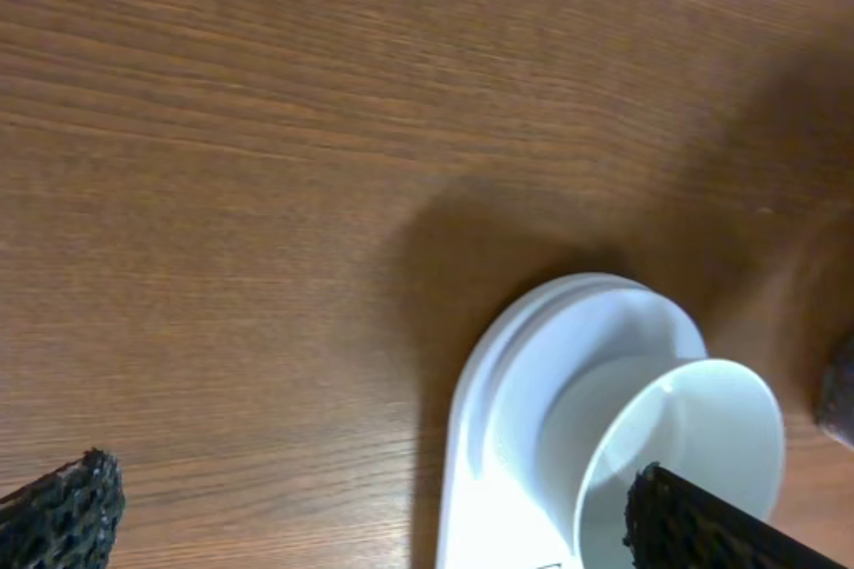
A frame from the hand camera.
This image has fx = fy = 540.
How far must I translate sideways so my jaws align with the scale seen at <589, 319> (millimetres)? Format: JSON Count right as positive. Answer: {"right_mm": 98}
